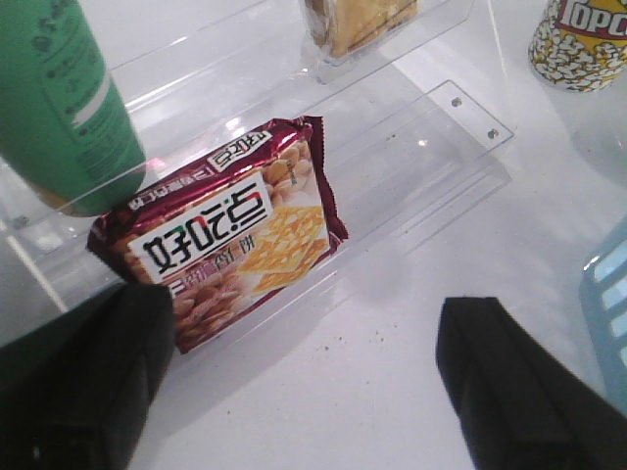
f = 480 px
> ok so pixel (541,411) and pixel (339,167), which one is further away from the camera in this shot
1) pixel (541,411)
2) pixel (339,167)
2) pixel (339,167)
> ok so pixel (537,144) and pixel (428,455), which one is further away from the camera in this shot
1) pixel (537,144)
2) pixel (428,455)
1) pixel (537,144)
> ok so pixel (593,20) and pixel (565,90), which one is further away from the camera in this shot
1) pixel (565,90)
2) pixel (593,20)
1) pixel (565,90)
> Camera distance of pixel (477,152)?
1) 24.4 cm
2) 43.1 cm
2) 43.1 cm
